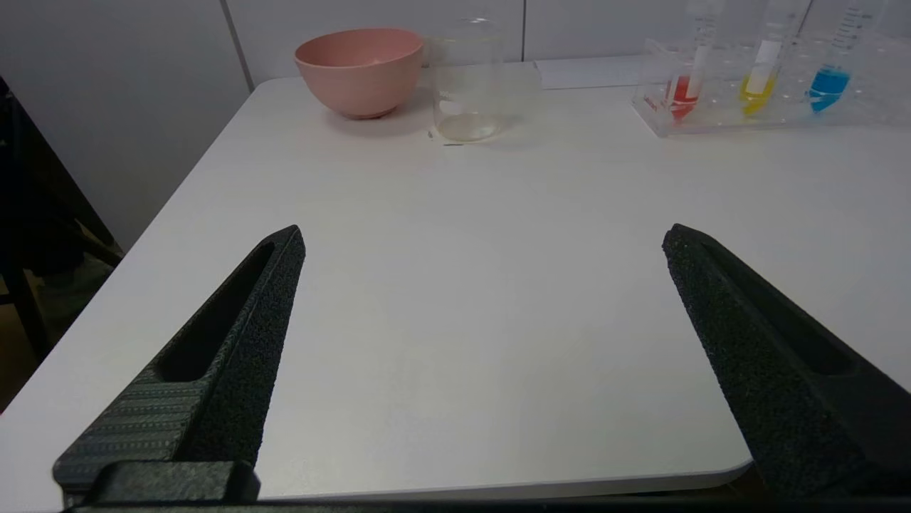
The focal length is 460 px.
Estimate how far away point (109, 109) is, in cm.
69.3
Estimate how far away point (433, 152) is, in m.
0.467
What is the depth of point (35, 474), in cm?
24.0
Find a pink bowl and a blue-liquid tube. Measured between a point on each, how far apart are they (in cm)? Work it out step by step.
Pink bowl: at (356, 84), depth: about 48.4 cm
Blue-liquid tube: at (833, 75), depth: about 45.0 cm
Gap across the image: about 47.9 cm
Depth gap = 48.4 - 45.0 = 3.4 cm
Distance = sqrt(gap across the image^2 + depth gap^2) = sqrt(47.9^2 + 3.4^2) = 48.0 cm
